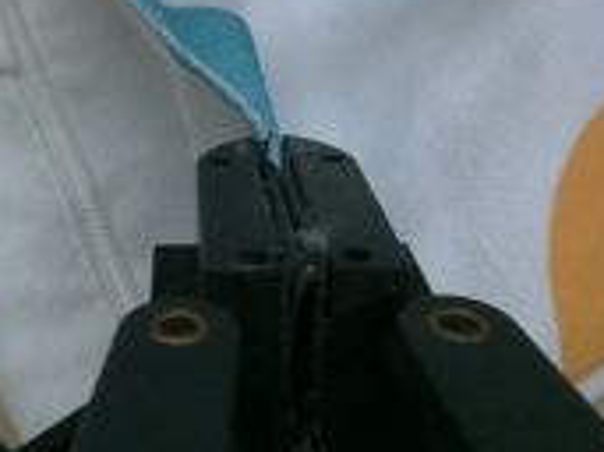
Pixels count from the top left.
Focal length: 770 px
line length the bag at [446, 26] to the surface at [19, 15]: 104 millimeters
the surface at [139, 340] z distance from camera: 67 millimeters
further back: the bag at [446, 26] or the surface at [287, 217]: The bag at [446, 26]
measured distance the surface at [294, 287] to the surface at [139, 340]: 20 millimeters
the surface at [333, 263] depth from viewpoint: 78 millimeters
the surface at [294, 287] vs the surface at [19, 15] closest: The surface at [294, 287]
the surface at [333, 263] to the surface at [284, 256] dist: 6 millimeters
